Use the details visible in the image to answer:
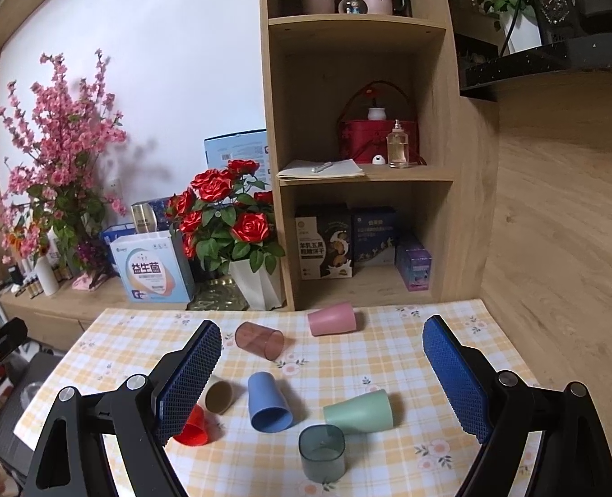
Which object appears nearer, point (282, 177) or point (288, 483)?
point (288, 483)

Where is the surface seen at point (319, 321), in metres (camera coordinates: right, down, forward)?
(0.029, 0.167, 0.621)

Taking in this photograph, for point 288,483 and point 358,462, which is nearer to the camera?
point 288,483

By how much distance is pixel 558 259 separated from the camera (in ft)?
1.18

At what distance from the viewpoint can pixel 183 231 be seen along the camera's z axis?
0.59 m

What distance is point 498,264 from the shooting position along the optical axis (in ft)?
1.91

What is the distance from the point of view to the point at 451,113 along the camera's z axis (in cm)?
53.1

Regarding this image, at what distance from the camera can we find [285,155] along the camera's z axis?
0.69m

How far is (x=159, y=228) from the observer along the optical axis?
2.882 ft

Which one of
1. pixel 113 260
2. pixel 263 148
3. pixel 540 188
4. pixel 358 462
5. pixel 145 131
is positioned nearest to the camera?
pixel 358 462

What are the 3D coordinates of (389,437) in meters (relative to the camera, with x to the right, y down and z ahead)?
(0.134, 0.312, 0.368)

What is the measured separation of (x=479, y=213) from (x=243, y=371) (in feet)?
2.19

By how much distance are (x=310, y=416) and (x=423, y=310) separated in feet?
1.37

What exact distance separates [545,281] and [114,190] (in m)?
1.50

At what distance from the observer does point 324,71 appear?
2.573 feet

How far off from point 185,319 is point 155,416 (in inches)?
29.49

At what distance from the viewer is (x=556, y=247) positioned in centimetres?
36.7

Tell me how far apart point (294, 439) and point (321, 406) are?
0.09 m

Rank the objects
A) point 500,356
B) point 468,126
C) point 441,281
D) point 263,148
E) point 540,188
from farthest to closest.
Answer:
point 263,148, point 441,281, point 468,126, point 500,356, point 540,188

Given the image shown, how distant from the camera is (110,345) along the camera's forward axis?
0.61 meters

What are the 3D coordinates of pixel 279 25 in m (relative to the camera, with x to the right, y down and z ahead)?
(-0.066, -0.489, 0.465)

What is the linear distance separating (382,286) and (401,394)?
0.44 metres
